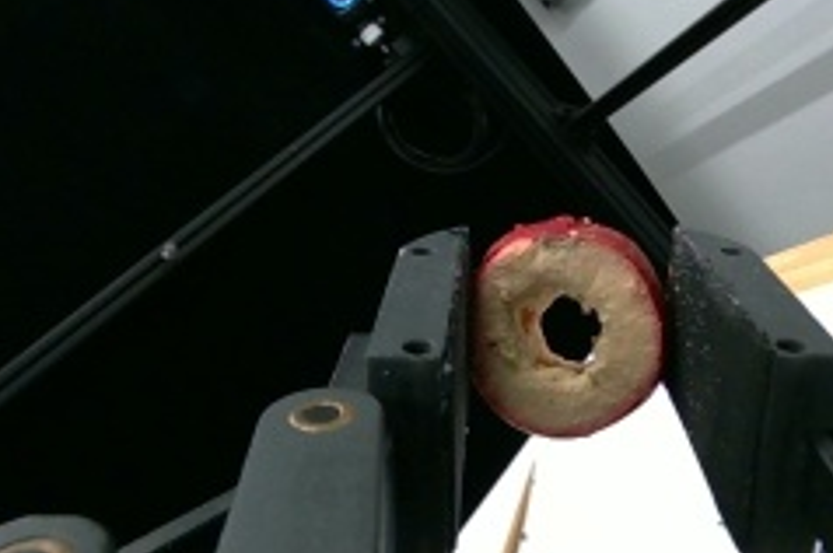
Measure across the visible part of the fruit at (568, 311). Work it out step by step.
Real size ~ 3.0 cm
Opposite edges: (568, 218), (568, 435)
Size in the image = 435 - 218 = 217 px
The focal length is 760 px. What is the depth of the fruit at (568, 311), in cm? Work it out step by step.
Depth = focal length * real size / size in the image = 760 * 3.0 / 217 = 10.5 cm
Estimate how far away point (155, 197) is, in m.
1.24
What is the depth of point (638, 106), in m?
1.73
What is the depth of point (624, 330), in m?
0.10
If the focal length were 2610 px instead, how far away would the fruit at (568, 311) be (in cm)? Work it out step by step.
Depth = focal length * real size / size in the image = 2610 * 3.0 / 217 = 36.1 cm
